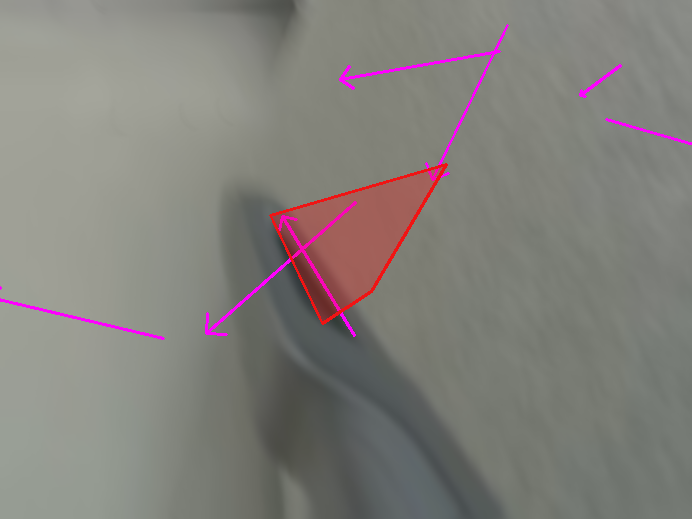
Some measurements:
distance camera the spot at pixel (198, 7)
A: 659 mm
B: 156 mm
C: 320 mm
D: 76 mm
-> A
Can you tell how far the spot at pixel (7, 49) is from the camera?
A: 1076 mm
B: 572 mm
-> B
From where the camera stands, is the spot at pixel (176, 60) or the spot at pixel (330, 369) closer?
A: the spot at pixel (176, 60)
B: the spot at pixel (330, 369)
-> B
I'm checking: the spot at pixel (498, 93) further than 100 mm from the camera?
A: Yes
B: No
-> A
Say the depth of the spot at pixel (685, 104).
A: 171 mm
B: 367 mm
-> A
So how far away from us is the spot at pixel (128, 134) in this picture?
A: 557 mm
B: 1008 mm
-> A
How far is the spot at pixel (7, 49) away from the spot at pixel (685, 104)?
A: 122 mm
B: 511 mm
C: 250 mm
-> B
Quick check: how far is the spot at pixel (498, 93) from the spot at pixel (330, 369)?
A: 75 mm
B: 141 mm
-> B
